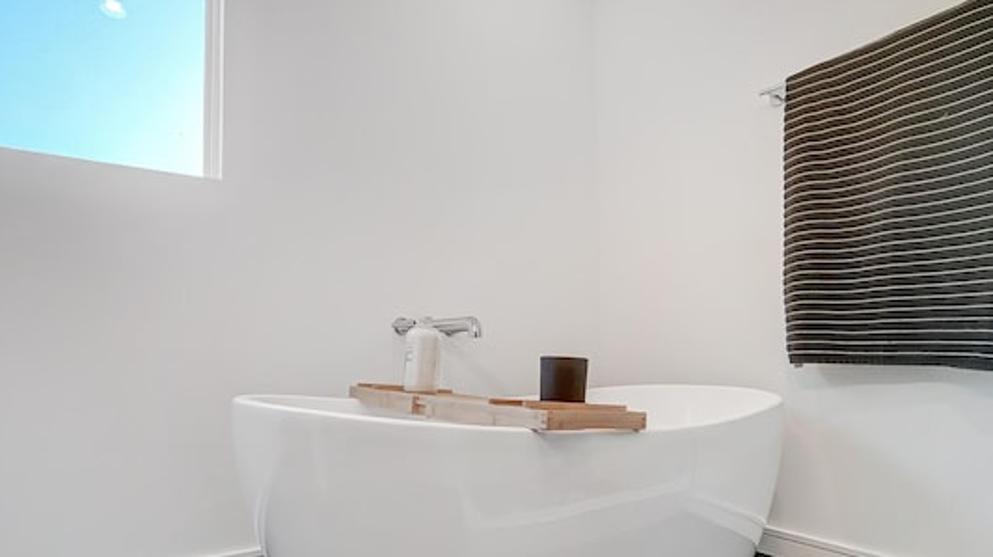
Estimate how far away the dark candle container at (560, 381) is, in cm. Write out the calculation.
Endpoints: (539, 379), (587, 379)
True span ≈ 10.2 cm
Span in pixels = 587 − 539 = 48 px
Focal length ≈ 520 px
Depth = focal length × true span / span in pixels = 520 × 10.2 / 48 = 110.5 cm
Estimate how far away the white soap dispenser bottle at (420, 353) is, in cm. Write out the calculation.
Endpoints: (420, 321), (416, 392)
True span ≈ 19.8 cm
Span in pixels = √((420 − 416)² + (392 − 321)²) = 71 px
Depth = focal length × true span / span in pixels = 520 × 19.8 / 71 = 145.0 cm
